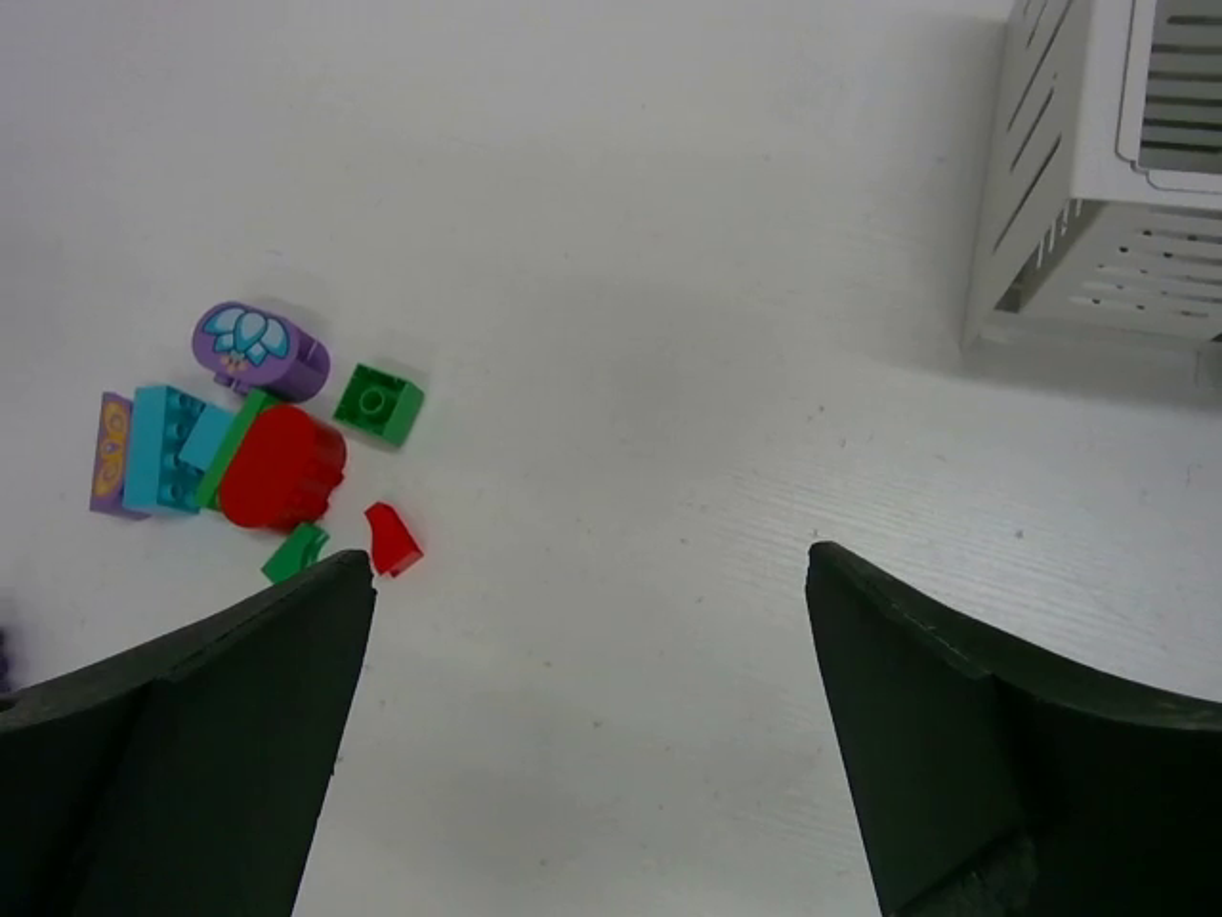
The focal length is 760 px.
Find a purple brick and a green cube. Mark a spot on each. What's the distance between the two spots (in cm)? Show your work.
Purple brick: pixel (117, 409), depth ≈ 38.6 cm
Green cube: pixel (379, 402), depth ≈ 38.4 cm
Gap in the image plane ≈ 13.7 cm
Depth gap = 38.6 - 38.4 = 0.2 cm
Distance = √(gap in the image plane² + depth gap²) = √(13.7² + 0.2²) = 13.7 cm
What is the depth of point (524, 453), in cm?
37.6
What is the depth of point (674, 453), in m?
0.36
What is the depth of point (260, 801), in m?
0.10
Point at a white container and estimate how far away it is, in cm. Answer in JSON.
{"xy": [1100, 211], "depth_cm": 23.4}
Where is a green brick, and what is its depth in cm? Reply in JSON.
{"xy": [256, 402], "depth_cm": 37.3}
